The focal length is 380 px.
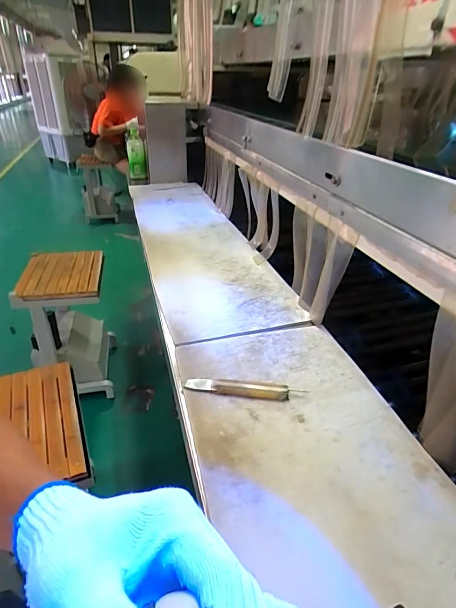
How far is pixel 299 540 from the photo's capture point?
15.79 inches

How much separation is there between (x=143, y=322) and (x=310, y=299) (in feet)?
4.842

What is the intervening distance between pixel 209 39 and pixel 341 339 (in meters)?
1.479

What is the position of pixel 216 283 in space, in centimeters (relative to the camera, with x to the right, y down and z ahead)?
(-2.9, -5.0, 90.3)

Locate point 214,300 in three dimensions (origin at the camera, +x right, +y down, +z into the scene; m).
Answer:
(-0.030, -0.007, 0.834)

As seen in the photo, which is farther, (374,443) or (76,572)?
(374,443)

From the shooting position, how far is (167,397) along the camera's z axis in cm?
160.2

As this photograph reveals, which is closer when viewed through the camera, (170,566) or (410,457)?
(170,566)

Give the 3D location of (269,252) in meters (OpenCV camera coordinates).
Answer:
(0.113, -0.142, 1.029)

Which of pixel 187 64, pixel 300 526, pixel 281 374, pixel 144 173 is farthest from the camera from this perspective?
pixel 187 64

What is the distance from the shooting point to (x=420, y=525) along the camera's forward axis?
1.371 feet

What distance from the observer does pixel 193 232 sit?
4.000 ft

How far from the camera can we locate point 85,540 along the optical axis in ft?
0.658

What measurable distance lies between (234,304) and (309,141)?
1.193 ft

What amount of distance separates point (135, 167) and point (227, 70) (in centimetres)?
60.3

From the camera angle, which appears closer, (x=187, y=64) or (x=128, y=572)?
(x=128, y=572)

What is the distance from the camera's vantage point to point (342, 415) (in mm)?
548

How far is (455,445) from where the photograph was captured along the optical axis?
46.7cm

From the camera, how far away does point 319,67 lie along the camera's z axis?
690 mm

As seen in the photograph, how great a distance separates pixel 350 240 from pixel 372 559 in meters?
0.447

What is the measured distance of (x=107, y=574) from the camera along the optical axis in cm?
18.7

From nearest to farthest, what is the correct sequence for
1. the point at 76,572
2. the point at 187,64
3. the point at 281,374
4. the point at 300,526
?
the point at 76,572, the point at 300,526, the point at 281,374, the point at 187,64

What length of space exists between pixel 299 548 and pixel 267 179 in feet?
2.703
